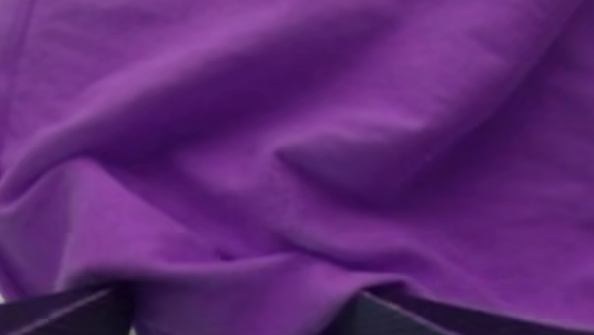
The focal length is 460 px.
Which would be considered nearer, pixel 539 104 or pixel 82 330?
pixel 82 330

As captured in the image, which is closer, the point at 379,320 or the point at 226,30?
the point at 379,320

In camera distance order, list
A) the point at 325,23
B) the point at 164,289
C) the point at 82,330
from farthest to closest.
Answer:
the point at 325,23 > the point at 164,289 > the point at 82,330

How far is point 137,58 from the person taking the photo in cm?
12.0

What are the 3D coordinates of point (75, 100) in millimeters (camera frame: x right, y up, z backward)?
(-61, 19, -117)

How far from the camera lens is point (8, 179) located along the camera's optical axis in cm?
10.8

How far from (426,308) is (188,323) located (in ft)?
0.177

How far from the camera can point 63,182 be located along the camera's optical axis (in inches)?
4.18

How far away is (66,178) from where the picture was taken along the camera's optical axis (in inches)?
4.19

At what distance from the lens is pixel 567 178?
129 millimetres

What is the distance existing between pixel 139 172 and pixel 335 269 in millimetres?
55

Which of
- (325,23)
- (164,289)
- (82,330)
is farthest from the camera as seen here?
(325,23)

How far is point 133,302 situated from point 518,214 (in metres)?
0.108

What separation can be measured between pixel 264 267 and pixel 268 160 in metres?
0.027

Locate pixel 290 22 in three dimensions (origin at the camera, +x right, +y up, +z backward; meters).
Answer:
(-0.001, 0.038, -0.117)

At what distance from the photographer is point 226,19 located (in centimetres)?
11.9

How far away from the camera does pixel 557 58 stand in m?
0.131

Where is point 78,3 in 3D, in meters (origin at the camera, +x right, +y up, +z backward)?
(-0.065, 0.051, -0.124)

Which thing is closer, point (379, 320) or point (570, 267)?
point (379, 320)

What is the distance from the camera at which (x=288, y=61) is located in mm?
117

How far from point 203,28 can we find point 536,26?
0.095 metres

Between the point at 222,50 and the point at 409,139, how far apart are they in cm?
5.1

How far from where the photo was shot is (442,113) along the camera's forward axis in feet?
0.368
